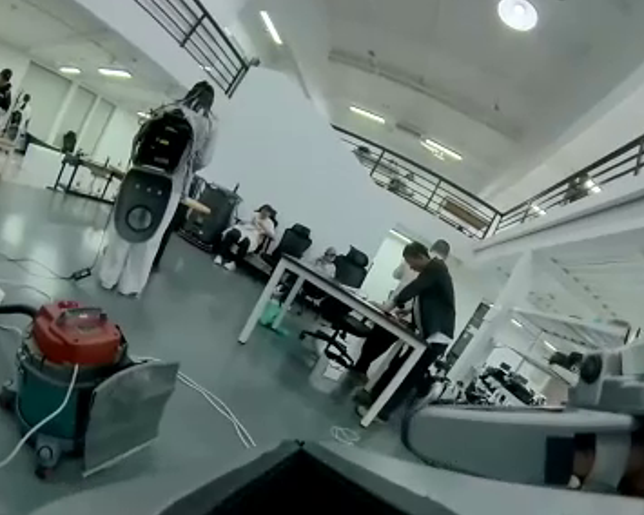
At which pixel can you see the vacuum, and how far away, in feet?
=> (73,369), 1.5 feet
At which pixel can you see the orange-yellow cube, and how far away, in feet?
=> Not visible.
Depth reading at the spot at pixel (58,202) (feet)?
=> Approximately 8.6 feet.
